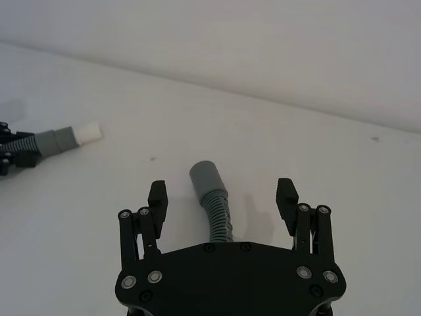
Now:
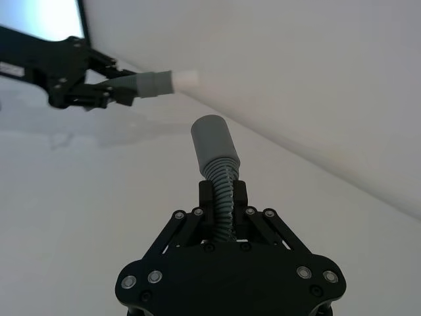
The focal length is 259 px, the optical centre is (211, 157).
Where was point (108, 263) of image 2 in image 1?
[53, 234]
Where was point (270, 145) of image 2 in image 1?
[178, 87]
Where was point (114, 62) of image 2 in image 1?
moved
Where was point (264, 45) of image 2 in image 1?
out of view
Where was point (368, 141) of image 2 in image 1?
[259, 60]
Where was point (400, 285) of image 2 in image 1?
[304, 163]
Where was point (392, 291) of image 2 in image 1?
[299, 169]
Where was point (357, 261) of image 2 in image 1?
[272, 157]
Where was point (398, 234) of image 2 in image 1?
[297, 129]
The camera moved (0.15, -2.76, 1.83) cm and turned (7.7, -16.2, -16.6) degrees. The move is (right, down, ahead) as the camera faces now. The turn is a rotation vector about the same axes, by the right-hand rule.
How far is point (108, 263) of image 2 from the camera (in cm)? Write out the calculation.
Match in image 1: (53, 234)
Lens distortion: small
Without the rotation = (53, 234) rotated by (-7.7, 16.2, 16.6) degrees = (118, 226)
Shift in y = 226 − 263 = -37 px
Pixels from centre = 226 − 157 = 69 px
Depth = (focal length × move down − pixels from centre × move ahead) / shift = (259 × (-2.76) − 69 × 1.83) / (-37) = (-714.84 − 126.27) / (-37) = -841.11 / (-37) = 22.7 cm
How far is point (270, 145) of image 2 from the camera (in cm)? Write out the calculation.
Match in image 1: (178, 87)
Lens distortion: small
Without the rotation = (178, 87) rotated by (-7.7, 16.2, 16.6) degrees = (267, 126)
Shift in y = 126 − 145 = -19 px
Pixels from centre = 126 − 157 = -31 px
Depth = (focal length × move down − pixels from centre × move ahead) / shift = (259 × (-2.76) − (-31) × 1.83) / (-19) = (-714.84 − (-56.73)) / (-19) = -658.11 / (-19) = 34.6 cm
